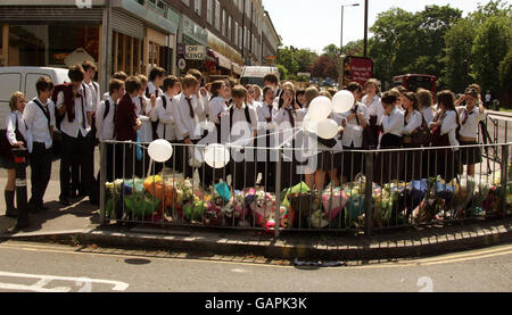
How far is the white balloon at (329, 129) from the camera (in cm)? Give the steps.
Endpoints: (316, 128), (339, 128)
Actual size ~ 29.5 cm
Size in pixels = 339 - 316 = 23 px
Focal length ~ 530 px
Depth = focal length * actual size / size in pixels = 530 * 29.5 / 23 = 679.8 cm
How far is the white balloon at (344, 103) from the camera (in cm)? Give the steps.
Endpoints: (343, 89), (343, 113)
Actual size ~ 30.8 cm
Size in pixels = 113 - 89 = 24 px
Depth = focal length * actual size / size in pixels = 530 * 30.8 / 24 = 680.2 cm
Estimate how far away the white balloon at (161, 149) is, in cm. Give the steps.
Endpoints: (147, 150), (173, 150)
Actual size ~ 29.8 cm
Size in pixels = 173 - 147 = 26 px
Depth = focal length * actual size / size in pixels = 530 * 29.8 / 26 = 607.5 cm
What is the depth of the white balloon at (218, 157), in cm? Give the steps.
Endpoints: (203, 155), (230, 156)
Actual size ~ 30.7 cm
Size in pixels = sqrt((230 - 203)**2 + (156 - 155)**2) = 27 px
Depth = focal length * actual size / size in pixels = 530 * 30.7 / 27 = 602.6 cm
